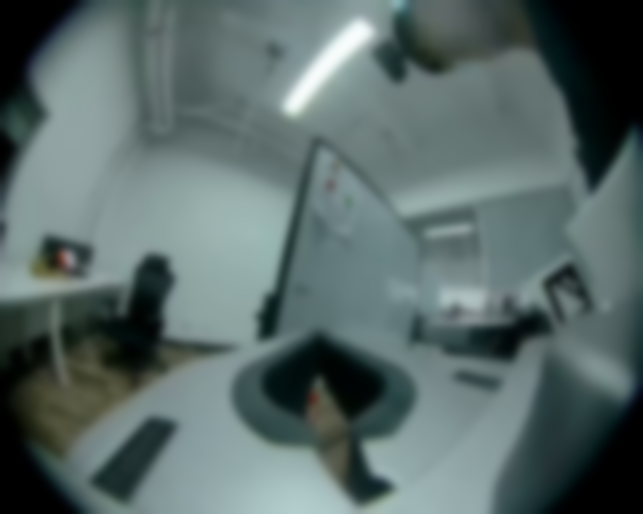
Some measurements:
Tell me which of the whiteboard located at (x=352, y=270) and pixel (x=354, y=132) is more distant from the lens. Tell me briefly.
Pixel (x=354, y=132) sits farther back.
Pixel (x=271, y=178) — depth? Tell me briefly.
2.35 m, roughly.
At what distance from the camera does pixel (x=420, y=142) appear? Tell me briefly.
The depth is 1.95 m.
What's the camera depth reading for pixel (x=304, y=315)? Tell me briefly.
Estimated at 0.41 m.
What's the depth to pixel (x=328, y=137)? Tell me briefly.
Estimated at 2.27 m.
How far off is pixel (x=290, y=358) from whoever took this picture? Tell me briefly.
Looks like 0.07 m.
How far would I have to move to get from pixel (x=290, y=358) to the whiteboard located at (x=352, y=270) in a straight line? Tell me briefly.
It comes to 0.50 m.
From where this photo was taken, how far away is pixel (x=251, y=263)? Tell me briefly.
2.12 m from the camera.
